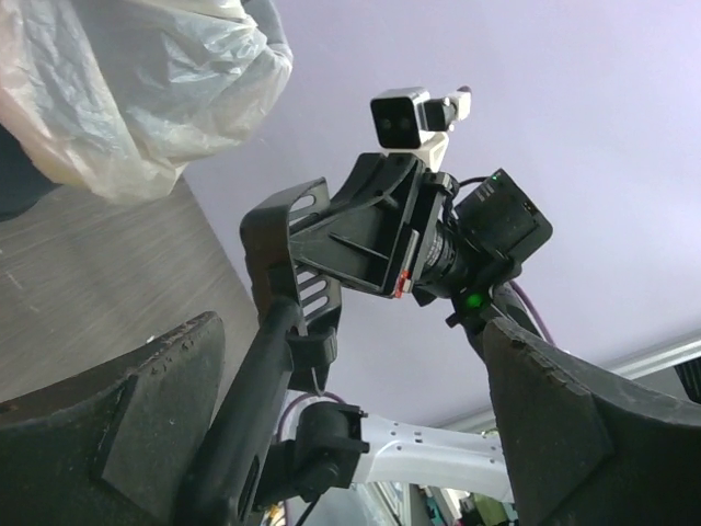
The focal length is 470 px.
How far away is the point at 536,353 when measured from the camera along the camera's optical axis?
10.4 centimetres

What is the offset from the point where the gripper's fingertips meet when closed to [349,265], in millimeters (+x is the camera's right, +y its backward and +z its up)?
(-1, -163, 17)

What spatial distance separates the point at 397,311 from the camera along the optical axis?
820 mm

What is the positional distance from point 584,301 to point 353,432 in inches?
19.24

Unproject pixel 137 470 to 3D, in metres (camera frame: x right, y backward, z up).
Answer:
(-0.041, -0.090, -0.040)

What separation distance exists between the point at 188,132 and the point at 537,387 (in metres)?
0.288

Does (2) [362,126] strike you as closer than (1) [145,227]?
No

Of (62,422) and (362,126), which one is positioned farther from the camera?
(362,126)

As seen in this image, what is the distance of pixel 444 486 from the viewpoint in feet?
1.720

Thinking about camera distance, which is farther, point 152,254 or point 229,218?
point 229,218

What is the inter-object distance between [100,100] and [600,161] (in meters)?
0.697

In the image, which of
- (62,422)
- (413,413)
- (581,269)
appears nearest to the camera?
(62,422)

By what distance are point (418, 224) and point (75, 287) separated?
31.9 centimetres

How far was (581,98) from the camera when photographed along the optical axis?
690 mm

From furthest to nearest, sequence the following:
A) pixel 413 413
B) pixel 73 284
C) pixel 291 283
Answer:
pixel 413 413
pixel 73 284
pixel 291 283

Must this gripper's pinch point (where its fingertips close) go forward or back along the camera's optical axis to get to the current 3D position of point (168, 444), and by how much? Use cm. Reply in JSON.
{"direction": "back", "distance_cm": 4.5}

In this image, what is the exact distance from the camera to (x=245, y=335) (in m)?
0.712

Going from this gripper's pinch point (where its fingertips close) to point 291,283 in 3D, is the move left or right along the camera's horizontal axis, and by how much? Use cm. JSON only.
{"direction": "left", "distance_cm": 2.6}

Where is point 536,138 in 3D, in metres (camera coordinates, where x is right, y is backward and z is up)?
(0.283, -0.712, 0.189)

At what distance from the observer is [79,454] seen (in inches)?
2.84

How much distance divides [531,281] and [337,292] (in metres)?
0.563

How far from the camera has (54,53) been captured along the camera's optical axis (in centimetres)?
23.4

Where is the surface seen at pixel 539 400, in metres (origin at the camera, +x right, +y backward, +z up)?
(0.040, -0.099, -0.029)

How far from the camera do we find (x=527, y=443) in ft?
0.350

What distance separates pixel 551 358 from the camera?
10.0cm

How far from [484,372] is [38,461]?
0.846m

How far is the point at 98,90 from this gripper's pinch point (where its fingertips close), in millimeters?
203
